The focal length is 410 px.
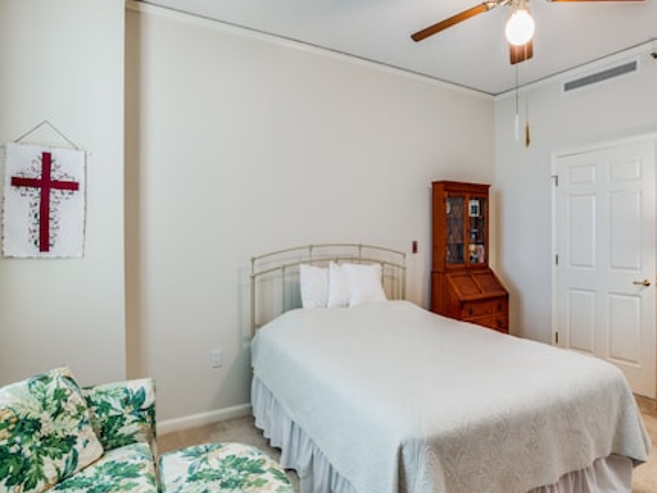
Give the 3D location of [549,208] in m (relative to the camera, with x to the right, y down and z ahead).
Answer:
(2.21, -0.39, 3.96)

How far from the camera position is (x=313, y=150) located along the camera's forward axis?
3.41 m

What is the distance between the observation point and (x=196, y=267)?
2991 mm

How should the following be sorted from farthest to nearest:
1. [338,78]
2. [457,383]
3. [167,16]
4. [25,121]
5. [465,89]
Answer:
[465,89] → [338,78] → [167,16] → [25,121] → [457,383]

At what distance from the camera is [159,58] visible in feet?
9.35

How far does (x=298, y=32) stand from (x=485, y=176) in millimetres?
2515

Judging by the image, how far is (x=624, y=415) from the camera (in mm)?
1892

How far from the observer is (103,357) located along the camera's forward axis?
2.53 m

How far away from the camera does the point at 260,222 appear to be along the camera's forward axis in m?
3.21

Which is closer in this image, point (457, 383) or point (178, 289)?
point (457, 383)

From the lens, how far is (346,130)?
356 centimetres

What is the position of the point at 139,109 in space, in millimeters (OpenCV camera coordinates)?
(-1248, -924, 2799)

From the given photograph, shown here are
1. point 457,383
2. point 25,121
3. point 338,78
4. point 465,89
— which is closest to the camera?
point 457,383

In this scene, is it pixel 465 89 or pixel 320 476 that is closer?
pixel 320 476

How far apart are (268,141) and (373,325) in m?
1.63

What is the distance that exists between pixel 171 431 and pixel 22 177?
1.85 m

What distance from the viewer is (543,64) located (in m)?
3.61

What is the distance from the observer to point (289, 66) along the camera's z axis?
329cm

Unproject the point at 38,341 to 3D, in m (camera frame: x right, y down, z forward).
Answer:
(-1.59, 0.52, 2.39)

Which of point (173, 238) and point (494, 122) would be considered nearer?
point (173, 238)

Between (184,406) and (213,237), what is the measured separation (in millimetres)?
1206

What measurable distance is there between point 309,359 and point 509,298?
9.42 feet

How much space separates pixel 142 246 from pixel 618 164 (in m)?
3.85
